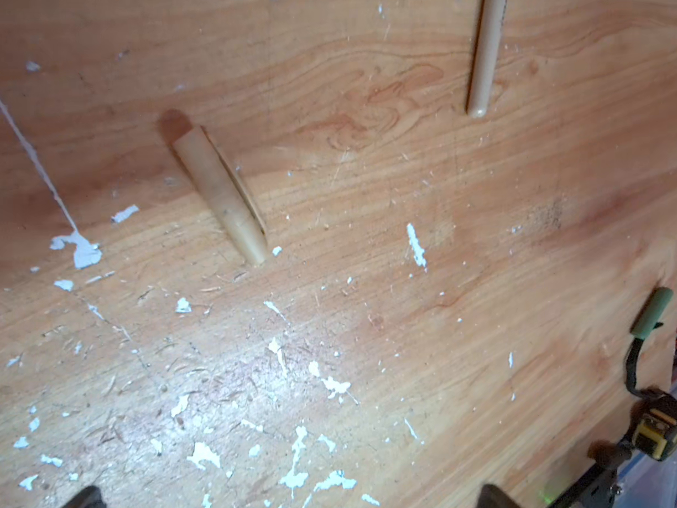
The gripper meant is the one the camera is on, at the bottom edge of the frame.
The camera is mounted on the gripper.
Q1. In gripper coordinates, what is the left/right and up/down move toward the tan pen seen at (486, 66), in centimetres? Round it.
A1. Right 11 cm, then up 10 cm

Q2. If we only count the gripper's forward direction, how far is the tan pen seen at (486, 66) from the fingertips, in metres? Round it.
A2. 0.18 m

